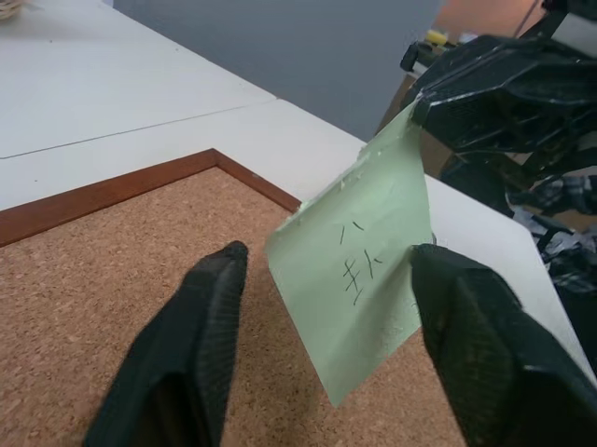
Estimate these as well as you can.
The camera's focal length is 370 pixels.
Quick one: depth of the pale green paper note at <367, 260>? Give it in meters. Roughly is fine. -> 0.10 m
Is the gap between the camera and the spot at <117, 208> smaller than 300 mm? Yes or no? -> yes
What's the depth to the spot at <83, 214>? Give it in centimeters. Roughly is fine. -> 17 cm
